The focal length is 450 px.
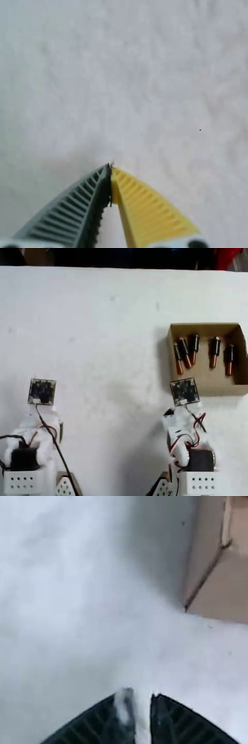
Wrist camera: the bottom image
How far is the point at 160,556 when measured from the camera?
0.551ft

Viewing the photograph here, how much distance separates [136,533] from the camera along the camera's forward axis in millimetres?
170

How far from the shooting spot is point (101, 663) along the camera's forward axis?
0.156 meters

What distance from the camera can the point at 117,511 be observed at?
172 millimetres

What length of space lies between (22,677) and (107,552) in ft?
0.177

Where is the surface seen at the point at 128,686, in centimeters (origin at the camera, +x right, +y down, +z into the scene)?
(0.1, 2.3, 15.4)

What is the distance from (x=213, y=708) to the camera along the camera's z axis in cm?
15.3

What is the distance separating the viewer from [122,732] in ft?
0.390

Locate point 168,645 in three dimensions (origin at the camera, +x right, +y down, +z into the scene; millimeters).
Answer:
(16, 9, 159)

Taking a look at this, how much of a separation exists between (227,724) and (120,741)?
1.96 inches

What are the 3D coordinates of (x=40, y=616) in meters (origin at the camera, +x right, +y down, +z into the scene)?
(-0.029, -0.001, 0.160)

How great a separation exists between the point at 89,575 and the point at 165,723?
0.228ft

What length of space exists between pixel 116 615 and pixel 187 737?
0.205ft

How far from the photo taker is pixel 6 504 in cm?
17.1

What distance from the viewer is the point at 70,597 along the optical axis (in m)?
0.163

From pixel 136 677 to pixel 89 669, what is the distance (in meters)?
0.016

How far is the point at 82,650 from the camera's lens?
15.7cm
